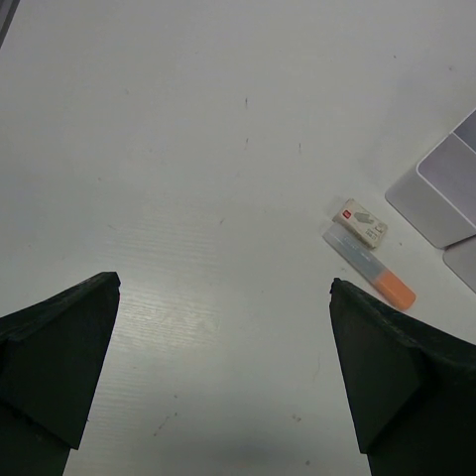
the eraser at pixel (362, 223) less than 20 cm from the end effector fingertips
no
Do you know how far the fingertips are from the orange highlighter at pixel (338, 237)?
Looks like 30 cm.
